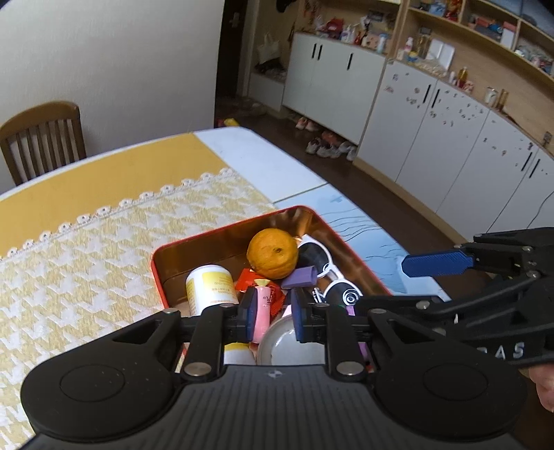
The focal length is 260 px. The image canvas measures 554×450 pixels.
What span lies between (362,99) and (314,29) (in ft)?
3.283

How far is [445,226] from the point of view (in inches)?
63.14

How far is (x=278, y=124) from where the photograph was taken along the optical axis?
97.79 inches

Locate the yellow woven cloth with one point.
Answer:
(87, 263)

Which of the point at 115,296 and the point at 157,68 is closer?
the point at 115,296

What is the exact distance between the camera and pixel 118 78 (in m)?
0.799

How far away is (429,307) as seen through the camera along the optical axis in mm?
105

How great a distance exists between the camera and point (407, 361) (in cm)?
5.7

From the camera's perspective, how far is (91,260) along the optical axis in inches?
10.27

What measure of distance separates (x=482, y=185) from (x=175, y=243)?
1.823 m

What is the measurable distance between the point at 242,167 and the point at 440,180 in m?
1.642

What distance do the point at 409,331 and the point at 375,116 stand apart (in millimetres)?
2029

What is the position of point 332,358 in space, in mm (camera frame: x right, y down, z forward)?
(16, 35, 64)

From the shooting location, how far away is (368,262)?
33.7 centimetres

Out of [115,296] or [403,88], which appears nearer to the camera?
[115,296]

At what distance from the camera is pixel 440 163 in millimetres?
1476

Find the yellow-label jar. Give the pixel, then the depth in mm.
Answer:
(211, 287), 212 mm

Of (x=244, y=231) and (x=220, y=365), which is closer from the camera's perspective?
(x=220, y=365)

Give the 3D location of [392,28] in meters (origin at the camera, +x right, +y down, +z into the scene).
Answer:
(0.987, -1.684, 1.493)
